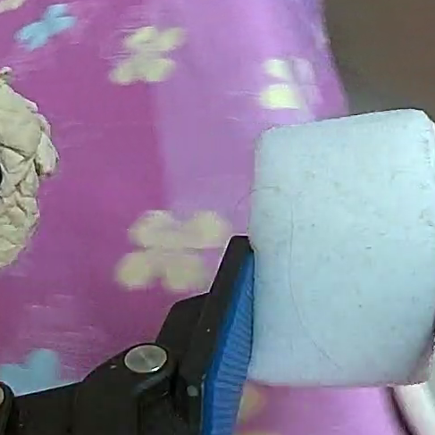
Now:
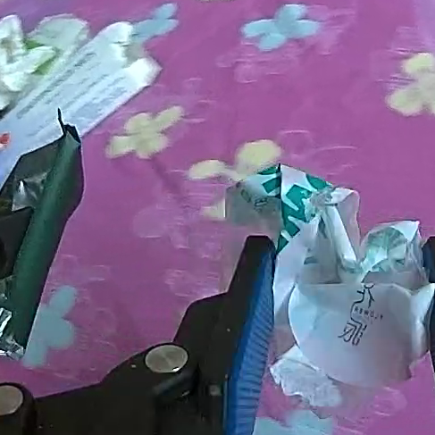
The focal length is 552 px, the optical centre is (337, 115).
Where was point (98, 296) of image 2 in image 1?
out of view
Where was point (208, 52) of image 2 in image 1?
out of view
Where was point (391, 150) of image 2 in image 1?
[108, 119]
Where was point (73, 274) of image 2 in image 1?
out of view
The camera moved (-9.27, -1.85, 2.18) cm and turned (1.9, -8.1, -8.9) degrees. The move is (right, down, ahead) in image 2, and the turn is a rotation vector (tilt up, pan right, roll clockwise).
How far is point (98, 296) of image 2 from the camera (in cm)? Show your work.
Match in image 1: out of view, so can't triangulate
Estimated depth ≈ 21.7 cm
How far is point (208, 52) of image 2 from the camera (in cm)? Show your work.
Match in image 1: out of view, so can't triangulate
Estimated depth ≈ 30.3 cm
